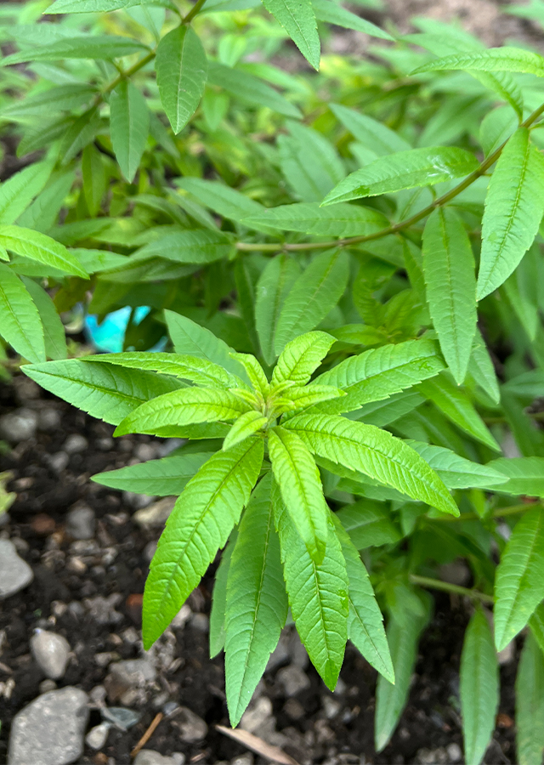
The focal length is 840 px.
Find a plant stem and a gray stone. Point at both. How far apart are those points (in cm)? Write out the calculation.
Plant stem: at (450, 588), depth ≈ 32.5 cm
Gray stone: at (50, 653), depth ≈ 29.7 cm
Difference across the image ≈ 14.8 cm
Depth difference = 32.5 - 29.7 = 2.8 cm
Distance = √(difference across the image² + depth difference²) = √(14.8² + 2.8²) = 15.1 cm
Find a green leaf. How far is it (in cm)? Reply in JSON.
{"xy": [252, 601], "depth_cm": 24.1}
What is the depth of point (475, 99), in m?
0.40
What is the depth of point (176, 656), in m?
0.31
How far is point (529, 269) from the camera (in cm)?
32.0
